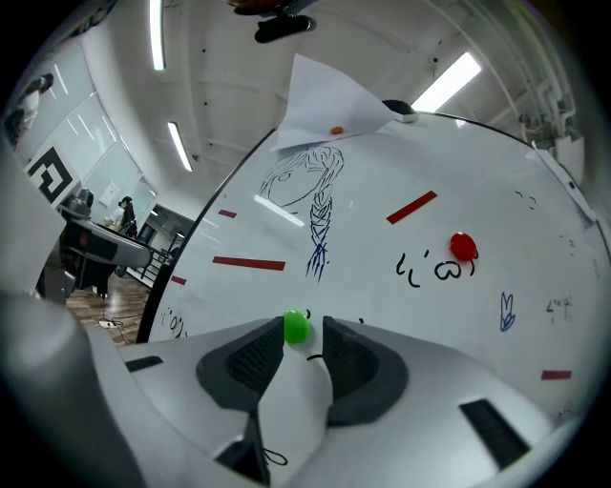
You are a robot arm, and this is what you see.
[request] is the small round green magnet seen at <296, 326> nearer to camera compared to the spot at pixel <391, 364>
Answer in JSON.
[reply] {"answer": false}
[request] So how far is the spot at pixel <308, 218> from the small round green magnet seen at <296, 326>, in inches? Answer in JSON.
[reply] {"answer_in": 4.8}
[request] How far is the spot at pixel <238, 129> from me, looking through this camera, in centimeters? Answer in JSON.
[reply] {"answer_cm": 227.3}
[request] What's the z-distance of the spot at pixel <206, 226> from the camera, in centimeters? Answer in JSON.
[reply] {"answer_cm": 25.9}
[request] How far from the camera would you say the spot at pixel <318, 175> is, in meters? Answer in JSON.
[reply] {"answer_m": 0.217}
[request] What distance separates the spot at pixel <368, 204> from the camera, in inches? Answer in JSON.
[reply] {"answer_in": 6.3}
